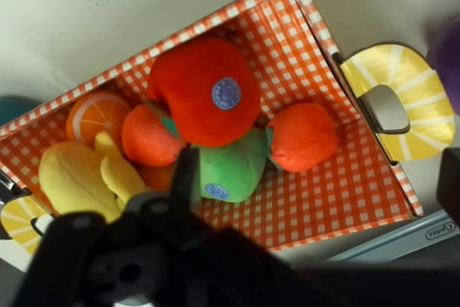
I'm trying to figure out which is smaller in real life, the rounded red-orange toy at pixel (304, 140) or the round blue sticker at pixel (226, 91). Which is it? -> round blue sticker
From the camera's view, compared with the rounded red-orange toy, is the round blue sticker right or left? -> left
is the rounded red-orange toy down or up from the round blue sticker in the frame -> down
